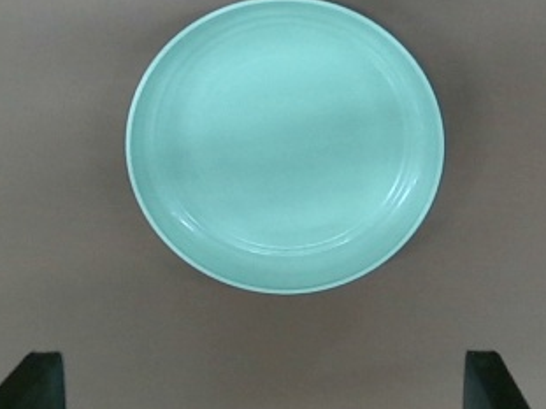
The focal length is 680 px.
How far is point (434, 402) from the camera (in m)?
0.512
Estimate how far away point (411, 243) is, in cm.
47.1
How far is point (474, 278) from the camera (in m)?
0.480
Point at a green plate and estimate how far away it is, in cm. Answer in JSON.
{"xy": [287, 141], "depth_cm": 44.3}
